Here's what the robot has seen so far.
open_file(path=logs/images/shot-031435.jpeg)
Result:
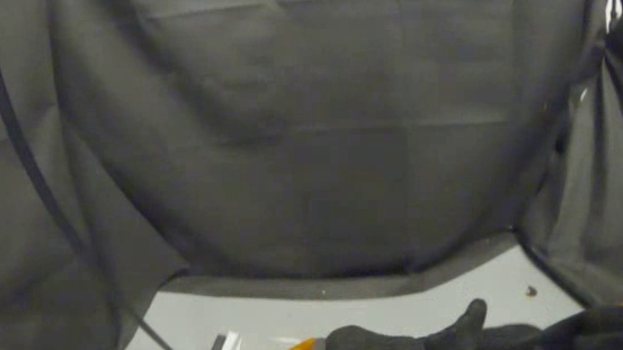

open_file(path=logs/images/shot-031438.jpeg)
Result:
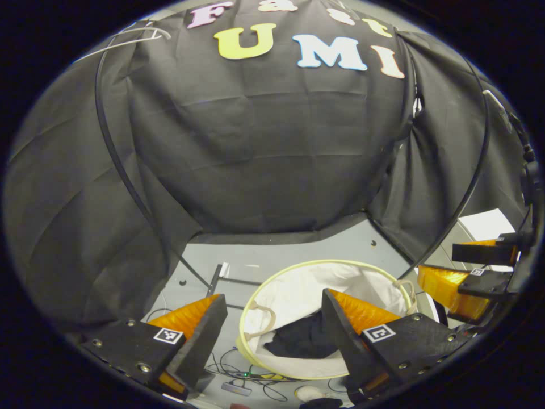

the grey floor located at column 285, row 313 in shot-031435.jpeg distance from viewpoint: 1030 mm.
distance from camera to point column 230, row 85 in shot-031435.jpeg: 847 mm.
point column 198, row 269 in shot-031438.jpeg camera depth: 993 mm.
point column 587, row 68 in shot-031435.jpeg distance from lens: 873 mm.
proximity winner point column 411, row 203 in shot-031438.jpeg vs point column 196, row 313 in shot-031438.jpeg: Point column 196, row 313 in shot-031438.jpeg.
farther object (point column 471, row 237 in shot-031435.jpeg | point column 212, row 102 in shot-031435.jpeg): Point column 471, row 237 in shot-031435.jpeg.
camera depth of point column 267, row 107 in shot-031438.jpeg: 744 mm.
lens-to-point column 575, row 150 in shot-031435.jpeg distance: 965 mm.
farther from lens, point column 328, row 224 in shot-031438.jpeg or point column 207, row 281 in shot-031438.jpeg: Point column 328, row 224 in shot-031438.jpeg.
